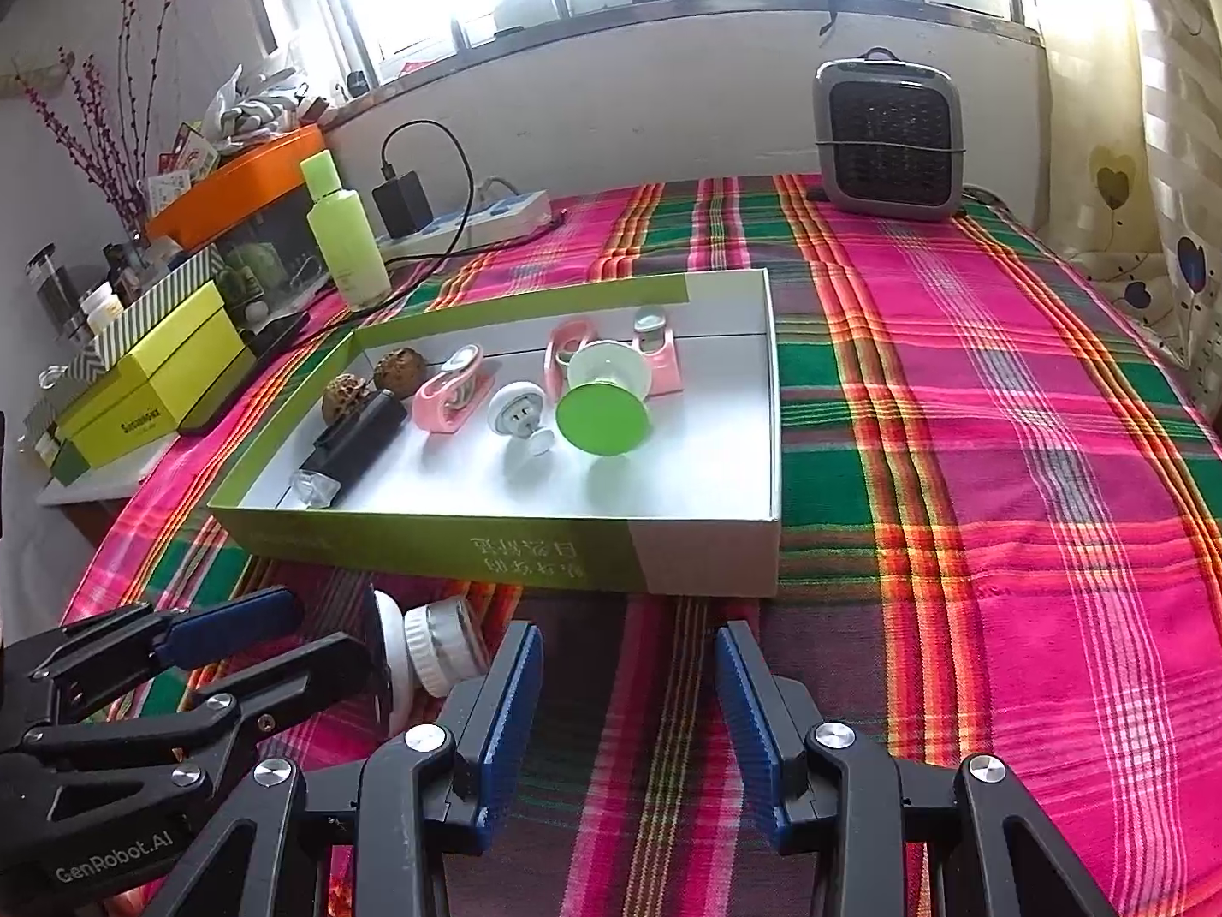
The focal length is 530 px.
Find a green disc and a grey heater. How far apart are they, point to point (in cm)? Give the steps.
Green disc: at (601, 419), depth ~ 19.0 cm
Grey heater: at (891, 136), depth ~ 28.4 cm
Difference across the image ~ 32.0 cm
Depth difference = 28.4 - 19.0 = 9.4 cm
Distance = sqrt(difference across the image**2 + depth difference**2) = sqrt(32.0**2 + 9.4**2) = 33.4 cm
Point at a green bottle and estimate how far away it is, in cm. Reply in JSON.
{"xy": [339, 221], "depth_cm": 35.5}
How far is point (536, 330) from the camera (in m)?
0.261
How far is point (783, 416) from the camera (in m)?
0.201
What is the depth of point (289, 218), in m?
0.513
